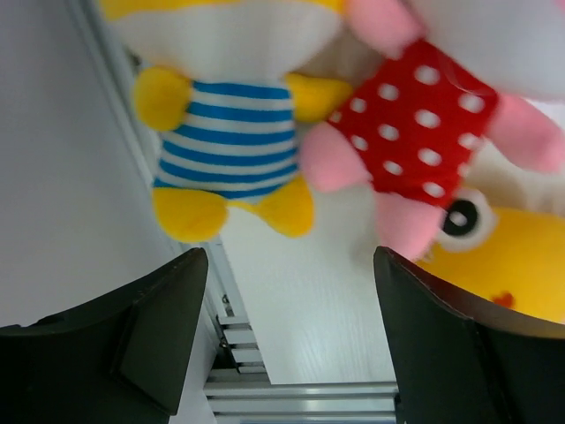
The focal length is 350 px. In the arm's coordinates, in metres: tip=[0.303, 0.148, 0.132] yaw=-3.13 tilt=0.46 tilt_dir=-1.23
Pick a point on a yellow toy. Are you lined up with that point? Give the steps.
Yellow toy: pixel (221, 96)
Spot straight below the gripper: (308, 196)
Error right in the image ≈ -0.040 m
Error up in the image ≈ 0.060 m
Image right, in the arm's axes = (cos(yaw), sin(yaw)) = (cos(-3.13), sin(-3.13)) = (-1.000, -0.012)
Image up, in the arm's axes = (-sin(yaw), cos(yaw)) = (0.012, -1.000)
Move = error right × image right + error up × image up = -0.040 × (-1.000, -0.012) + 0.060 × (0.012, -1.000) = (0.041, -0.060) m
Goal = tip + move = (0.303, 0.148) + (0.041, -0.060) = (0.344, 0.088) m
Length of the move = √(0.041² + (-0.060)²) = 0.073 m
Lined up (within 0.02 m)? 0.073 ≥ 0.02, so no
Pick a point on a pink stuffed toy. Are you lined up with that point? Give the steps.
Pink stuffed toy: pixel (462, 61)
Spot straight below the gripper: (308, 196)
Error right in the image ≈ 0.069 m
Error up in the image ≈ 0.075 m
Image right, in the arm's axes = (cos(yaw), sin(yaw)) = (cos(-3.13), sin(-3.13)) = (-1.000, -0.012)
Image up, in the arm's axes = (-sin(yaw), cos(yaw)) = (0.012, -1.000)
Move = error right × image right + error up × image up = 0.069 × (-1.000, -0.012) + 0.075 × (0.012, -1.000) = (-0.068, -0.076) m
Goal = tip + move = (0.303, 0.148) + (-0.068, -0.076) = (0.235, 0.072) m
Length of the move = √((-0.068)² + (-0.076)²) = 0.102 m
Lined up (within 0.02 m)? 0.102 ≥ 0.02, so no
